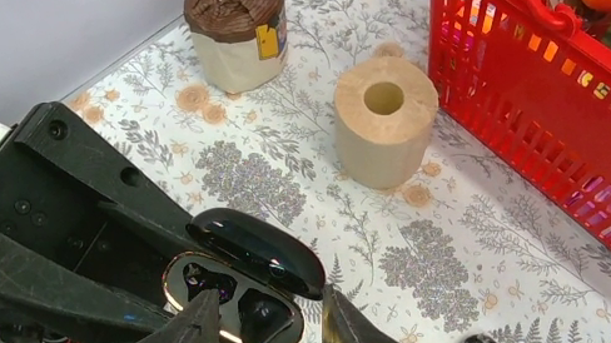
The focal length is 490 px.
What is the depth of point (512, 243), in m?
0.543
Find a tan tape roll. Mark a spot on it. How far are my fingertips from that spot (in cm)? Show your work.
Where the fingertips would meet: pixel (270, 300), depth ≈ 14.9 cm
Tan tape roll: pixel (387, 100), depth ≈ 51.6 cm
Forward = object depth - fingertip depth = 51.6 - 14.9 = 36.7 cm
Right of the fingertips ≈ 12.0 cm
Down from the fingertips ≈ -16.2 cm
Distance = √(forward² + right² + down²) = √(36.7² + 12.0² + (-16.2)²) = 41.9 cm
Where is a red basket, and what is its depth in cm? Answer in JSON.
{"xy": [581, 122], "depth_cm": 41.7}
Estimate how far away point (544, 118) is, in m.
0.456
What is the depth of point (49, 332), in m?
0.540
